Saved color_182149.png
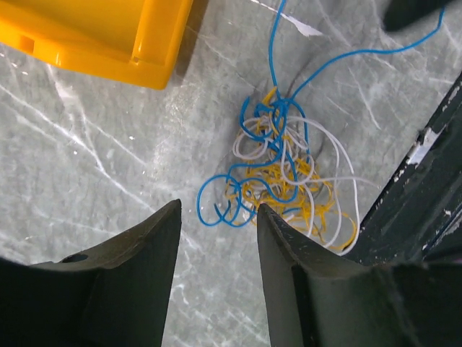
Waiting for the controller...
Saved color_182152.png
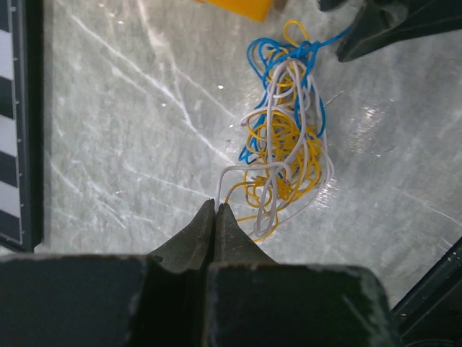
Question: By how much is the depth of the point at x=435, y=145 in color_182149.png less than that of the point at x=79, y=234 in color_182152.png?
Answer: 89 millimeters.

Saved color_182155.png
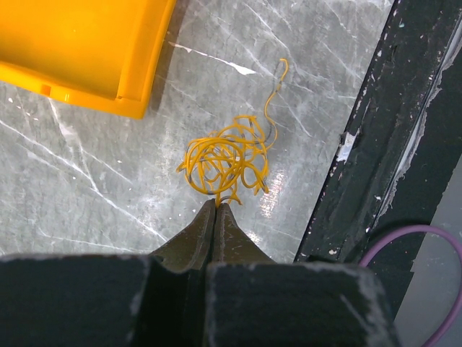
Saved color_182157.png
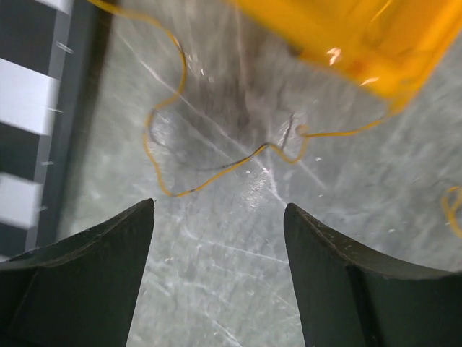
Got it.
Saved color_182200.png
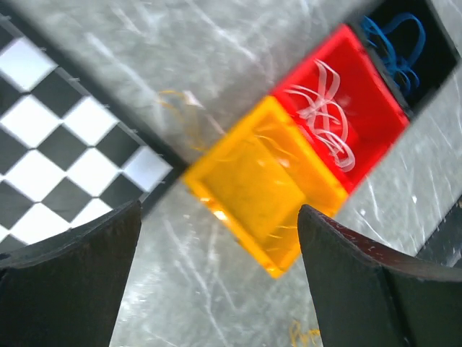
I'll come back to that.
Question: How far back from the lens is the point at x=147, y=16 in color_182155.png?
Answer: 226 millimeters.

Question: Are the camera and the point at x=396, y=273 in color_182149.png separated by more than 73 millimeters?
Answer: No.

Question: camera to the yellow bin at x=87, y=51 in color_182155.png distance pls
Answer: 267 millimeters.

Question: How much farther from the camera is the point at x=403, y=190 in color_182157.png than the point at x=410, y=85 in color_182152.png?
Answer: 32 millimeters.

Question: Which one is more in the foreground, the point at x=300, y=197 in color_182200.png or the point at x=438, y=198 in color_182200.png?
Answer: The point at x=300, y=197 in color_182200.png.

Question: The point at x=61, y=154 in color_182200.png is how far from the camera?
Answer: 268 millimeters.

